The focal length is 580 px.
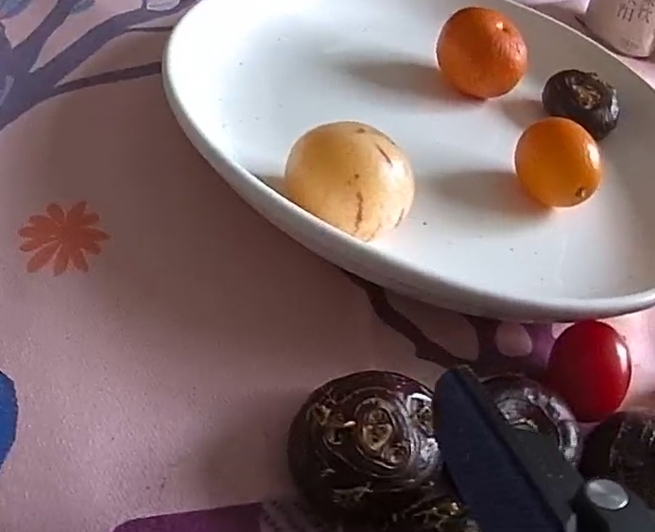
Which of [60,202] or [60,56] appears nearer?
[60,202]

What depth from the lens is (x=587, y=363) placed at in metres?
0.165

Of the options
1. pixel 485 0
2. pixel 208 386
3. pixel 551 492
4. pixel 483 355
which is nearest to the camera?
pixel 551 492

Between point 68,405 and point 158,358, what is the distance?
30 millimetres

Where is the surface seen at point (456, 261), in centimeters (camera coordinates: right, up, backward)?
(4.5, 0.1, -19.8)

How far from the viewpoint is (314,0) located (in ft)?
0.985

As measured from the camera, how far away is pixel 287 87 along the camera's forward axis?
26.1 centimetres

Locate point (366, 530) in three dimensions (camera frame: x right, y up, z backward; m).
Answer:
(0.012, -0.070, -0.143)

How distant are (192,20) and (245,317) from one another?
0.462ft

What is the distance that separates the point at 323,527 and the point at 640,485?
3.52 inches

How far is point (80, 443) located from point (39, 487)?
0.017 meters

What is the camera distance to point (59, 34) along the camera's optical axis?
276 mm

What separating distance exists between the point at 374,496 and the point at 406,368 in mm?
53

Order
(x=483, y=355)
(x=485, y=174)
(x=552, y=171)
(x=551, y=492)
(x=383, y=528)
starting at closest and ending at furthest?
(x=551, y=492), (x=383, y=528), (x=483, y=355), (x=552, y=171), (x=485, y=174)

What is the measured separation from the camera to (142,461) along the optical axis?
5.64 inches

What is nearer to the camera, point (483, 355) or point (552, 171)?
point (483, 355)

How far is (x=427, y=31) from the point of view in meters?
0.321

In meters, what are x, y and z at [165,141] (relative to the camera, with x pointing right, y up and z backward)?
(-0.065, 0.051, -0.227)

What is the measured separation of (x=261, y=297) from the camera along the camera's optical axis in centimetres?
18.6

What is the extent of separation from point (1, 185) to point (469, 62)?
0.215m

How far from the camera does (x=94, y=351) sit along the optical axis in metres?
0.161

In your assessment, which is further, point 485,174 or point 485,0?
point 485,0

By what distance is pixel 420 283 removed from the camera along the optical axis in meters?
0.155
